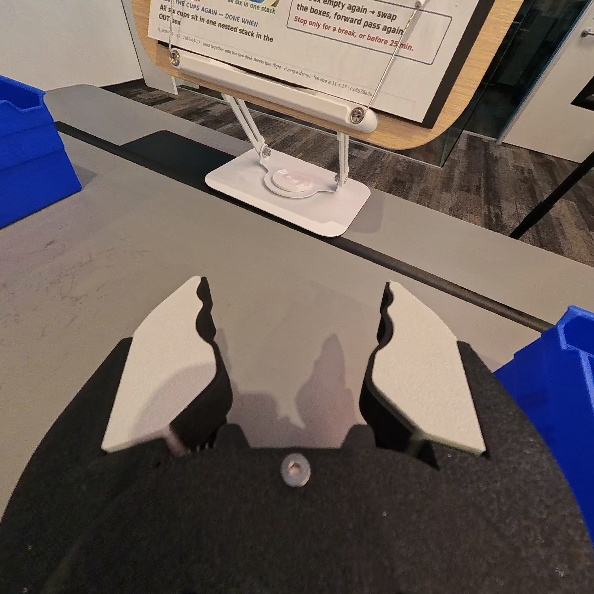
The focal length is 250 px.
Q: Give me the range from the camera to pixel x=71, y=36. Give it in centimeters. Tell me briefly.
A: In camera coordinates, pixel x=71, y=36 has a depth of 204 cm.
Q: depth of pixel x=179, y=398
Give it in centimeters. Tell me briefly.
A: The distance from the camera to pixel x=179, y=398 is 7 cm.
Q: Depth ordering question: pixel x=574, y=200 in front of pixel x=47, y=157 relative to the camera? (Y/N)
A: N
Q: What is the direct line distance between pixel x=179, y=398 and pixel x=47, y=157 in centimeters? Use a full sentence.
A: Taking depth into account, pixel x=179, y=398 and pixel x=47, y=157 are 36 cm apart.
Q: Tell me the distance between the camera and pixel x=593, y=533. Give it in centimeters. Use a full sentence.
A: The distance between the camera and pixel x=593, y=533 comes out to 10 cm.
Q: Guess how far pixel x=581, y=193 is from the lens. Give it in centimeters. Use a full sentence.
A: In this image, the depth of pixel x=581, y=193 is roughly 226 cm.
Q: depth from camera for pixel x=11, y=32
Give it in centimeters. Tell me briefly.
A: Pixel x=11, y=32 lies at roughly 177 cm from the camera.
